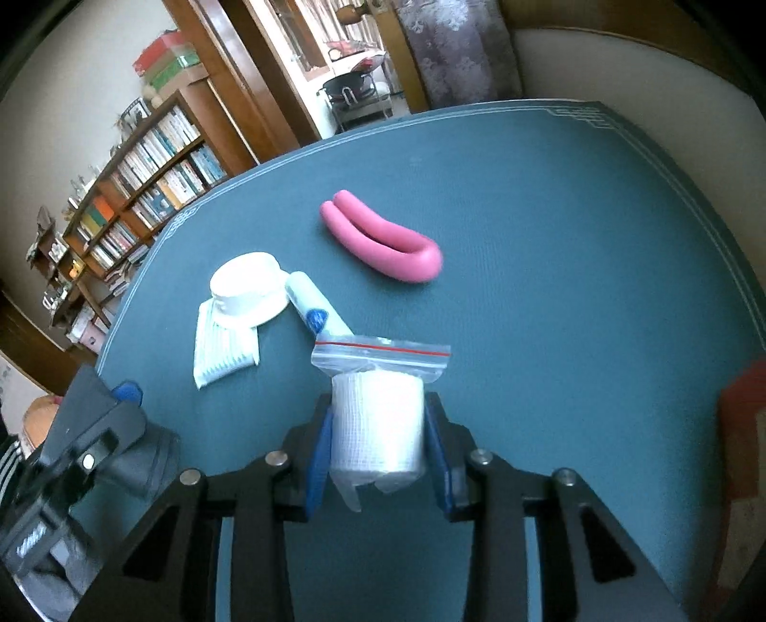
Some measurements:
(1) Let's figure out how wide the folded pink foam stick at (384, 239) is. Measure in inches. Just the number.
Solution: 1.2
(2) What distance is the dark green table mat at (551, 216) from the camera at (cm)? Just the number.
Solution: 15.5
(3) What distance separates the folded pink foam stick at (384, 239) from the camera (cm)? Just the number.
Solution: 17.3
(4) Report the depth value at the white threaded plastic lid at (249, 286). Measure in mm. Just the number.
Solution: 167
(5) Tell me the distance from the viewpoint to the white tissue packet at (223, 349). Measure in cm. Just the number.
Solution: 16.9
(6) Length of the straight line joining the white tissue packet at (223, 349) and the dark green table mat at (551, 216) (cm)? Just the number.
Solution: 22.8
